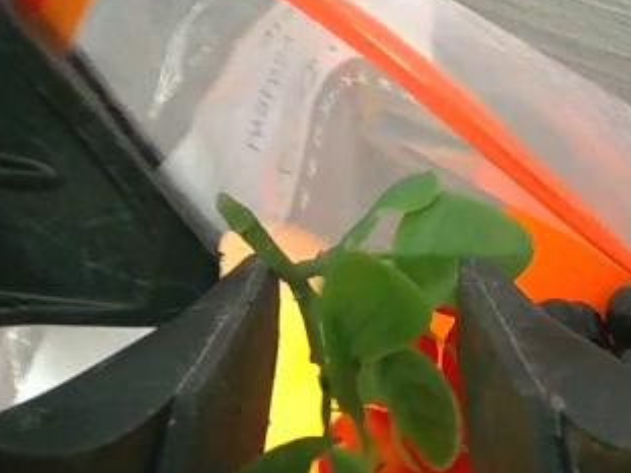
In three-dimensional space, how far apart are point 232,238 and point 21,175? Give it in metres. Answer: 0.038 m
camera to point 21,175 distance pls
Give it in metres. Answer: 0.118 m
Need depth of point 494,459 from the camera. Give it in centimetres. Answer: 9.8 cm
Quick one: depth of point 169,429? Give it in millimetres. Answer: 78 mm
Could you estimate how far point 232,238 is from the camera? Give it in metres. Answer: 0.142 m
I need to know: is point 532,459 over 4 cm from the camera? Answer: yes
